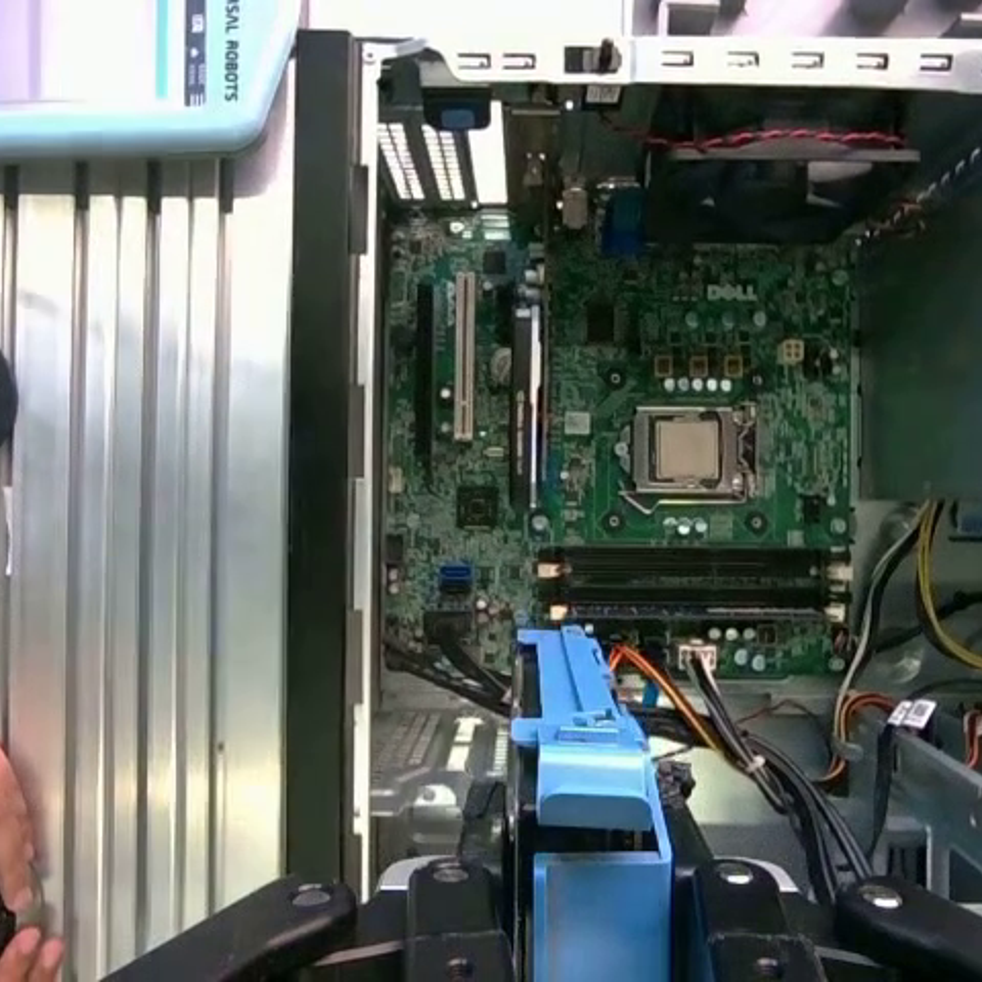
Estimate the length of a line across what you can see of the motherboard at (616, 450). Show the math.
Actual size ≈ 20.2 cm
Endpoints: (607, 639), (627, 251)
Size in the image = √((627 − 607)² + (639 − 251)²) = 389 px
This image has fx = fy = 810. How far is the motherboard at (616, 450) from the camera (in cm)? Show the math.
Distance = focal length × actual size ÷ size in the image = 810 × 20.2 ÷ 389 = 42.1 cm
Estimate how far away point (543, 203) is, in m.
0.407
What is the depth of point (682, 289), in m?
0.426
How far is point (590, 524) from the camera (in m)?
0.423
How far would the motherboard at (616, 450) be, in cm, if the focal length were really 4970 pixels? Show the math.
Distance = focal length × actual size ÷ size in the image = 4970 × 20.2 ÷ 389 = 258.1 cm
